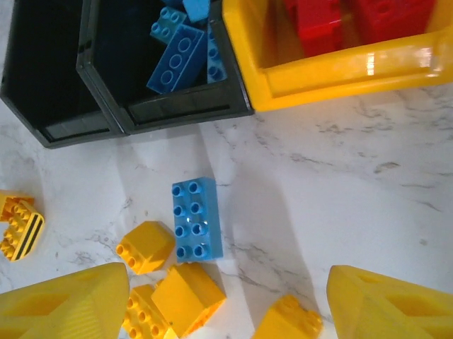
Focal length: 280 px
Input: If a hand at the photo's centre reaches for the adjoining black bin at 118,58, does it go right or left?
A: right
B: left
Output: B
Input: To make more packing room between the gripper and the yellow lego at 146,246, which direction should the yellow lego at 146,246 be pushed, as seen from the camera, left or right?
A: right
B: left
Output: B
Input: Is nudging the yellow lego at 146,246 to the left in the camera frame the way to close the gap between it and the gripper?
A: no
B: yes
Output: A
